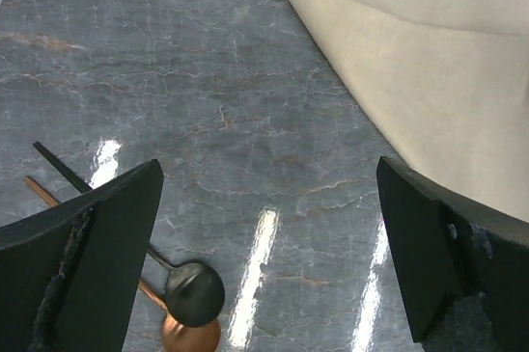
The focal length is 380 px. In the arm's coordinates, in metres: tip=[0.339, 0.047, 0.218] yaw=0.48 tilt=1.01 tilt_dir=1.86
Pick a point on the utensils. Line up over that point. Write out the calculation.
Utensils: at (195, 293)
Where the gripper would land: (204, 164)
Error right in the picture ≈ -0.008 m
Error up in the picture ≈ -0.109 m
Picture right, in the arm's axes = (cos(yaw), sin(yaw)) = (cos(0.48), sin(0.48)) = (0.887, 0.462)
Picture up, in the arm's axes = (-sin(yaw), cos(yaw)) = (-0.462, 0.887)
Move = error right * picture right + error up * picture up = -0.008 * (0.887, 0.462) + (-0.109) * (-0.462, 0.887) = (0.043, -0.100) m
Target = tip + move = (0.339, 0.047) + (0.043, -0.100) = (0.382, -0.053) m
Distance to move = sqrt(0.043^2 + (-0.100)^2) = 0.109 m
Already lined up (within 0.02 m)? 0.109 >= 0.02, so no
